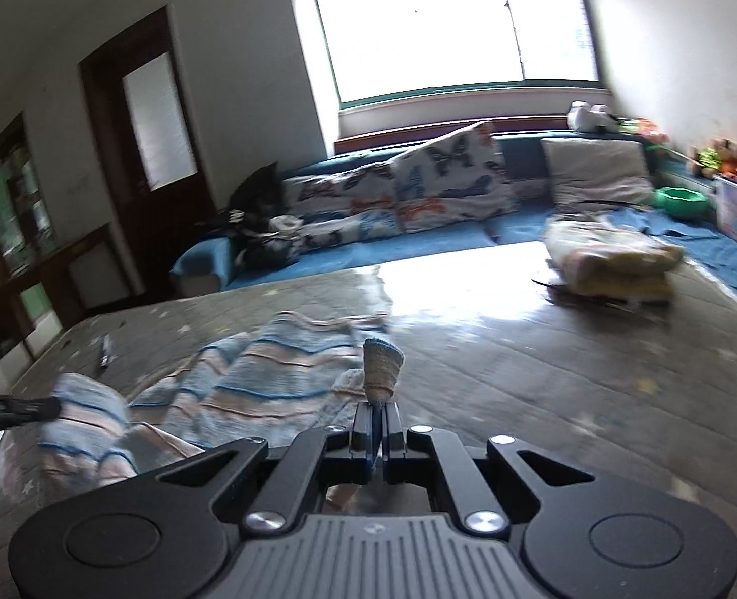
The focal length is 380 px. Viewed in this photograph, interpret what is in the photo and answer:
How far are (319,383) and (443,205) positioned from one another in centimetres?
155.9

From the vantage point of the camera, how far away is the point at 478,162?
173.3cm

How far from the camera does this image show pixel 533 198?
179.6cm

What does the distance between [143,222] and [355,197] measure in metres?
1.81

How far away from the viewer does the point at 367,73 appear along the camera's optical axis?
2435mm

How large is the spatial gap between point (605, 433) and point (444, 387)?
140 mm

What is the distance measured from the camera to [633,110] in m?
1.89

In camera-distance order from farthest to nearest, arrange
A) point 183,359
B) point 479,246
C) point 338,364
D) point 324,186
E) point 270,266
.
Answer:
point 324,186 → point 270,266 → point 479,246 → point 183,359 → point 338,364

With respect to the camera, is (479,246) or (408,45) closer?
(479,246)

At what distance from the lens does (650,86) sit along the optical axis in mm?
1587

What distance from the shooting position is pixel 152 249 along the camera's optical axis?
2578 mm

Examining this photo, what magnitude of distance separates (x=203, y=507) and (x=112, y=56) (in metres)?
3.27

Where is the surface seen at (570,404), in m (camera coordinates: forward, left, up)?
(0.256, -0.158, -0.080)

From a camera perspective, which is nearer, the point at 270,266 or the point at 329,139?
the point at 270,266

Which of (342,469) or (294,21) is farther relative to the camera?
(294,21)

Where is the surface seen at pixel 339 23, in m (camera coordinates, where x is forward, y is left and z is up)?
(2.252, 0.222, 2.077)

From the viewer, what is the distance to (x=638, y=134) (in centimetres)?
163.6

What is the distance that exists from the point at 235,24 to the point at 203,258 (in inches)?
57.24

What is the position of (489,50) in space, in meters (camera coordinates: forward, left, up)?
(2.243, -0.884, 1.868)

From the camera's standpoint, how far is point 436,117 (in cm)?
239.7

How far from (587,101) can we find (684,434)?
114.38 inches

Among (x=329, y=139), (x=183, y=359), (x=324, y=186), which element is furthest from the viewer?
(x=329, y=139)

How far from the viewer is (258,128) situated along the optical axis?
77.21 inches
